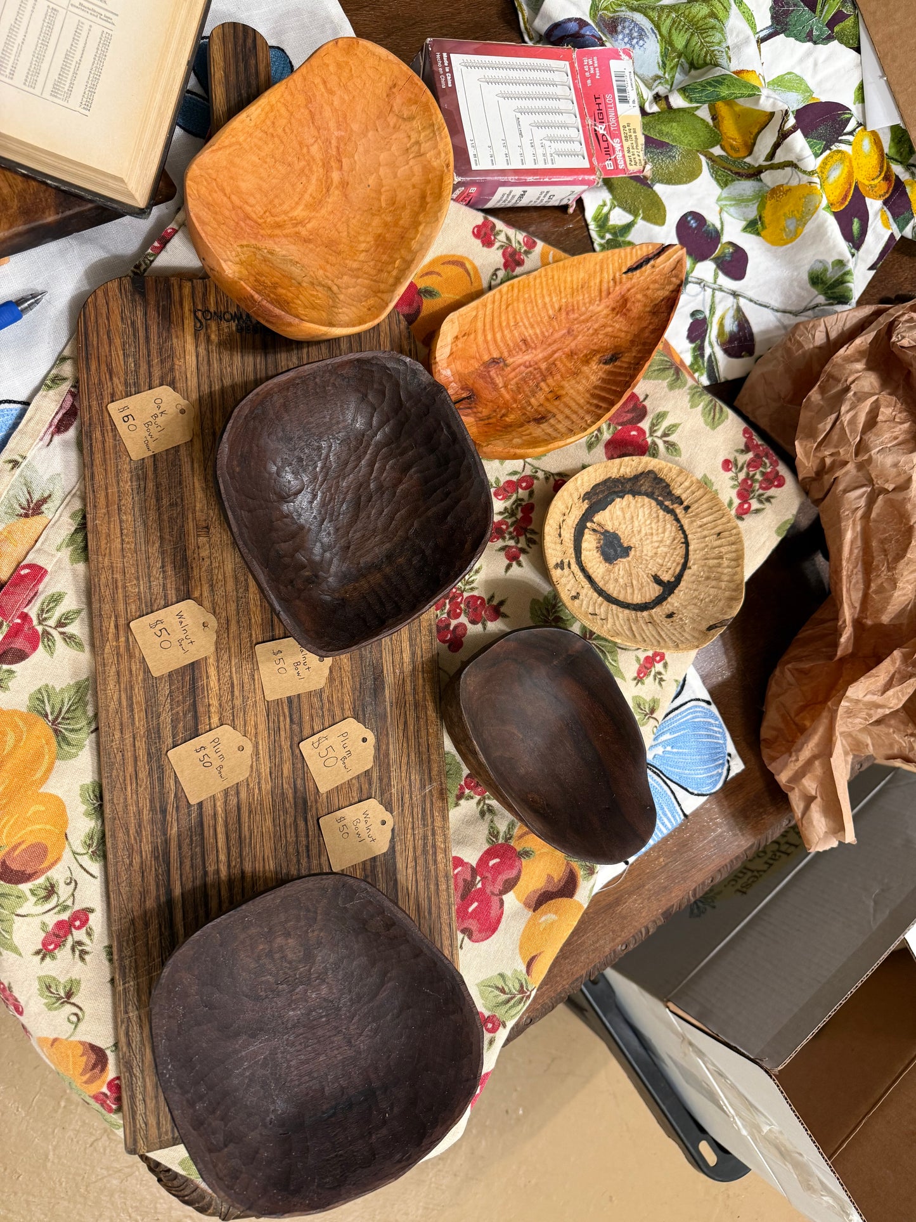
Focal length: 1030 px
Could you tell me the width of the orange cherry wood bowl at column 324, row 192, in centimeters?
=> Approximately 18.3 centimeters.
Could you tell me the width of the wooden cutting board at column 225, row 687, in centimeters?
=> Approximately 19.6 centimeters.
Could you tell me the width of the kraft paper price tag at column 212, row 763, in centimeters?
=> Approximately 3.4 centimeters.
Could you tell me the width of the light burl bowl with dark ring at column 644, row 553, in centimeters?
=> Approximately 12.4 centimeters.
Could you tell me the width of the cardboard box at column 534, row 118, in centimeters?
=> Approximately 14.0 centimeters.
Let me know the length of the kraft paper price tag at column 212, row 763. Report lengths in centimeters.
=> Approximately 4.8 centimeters.
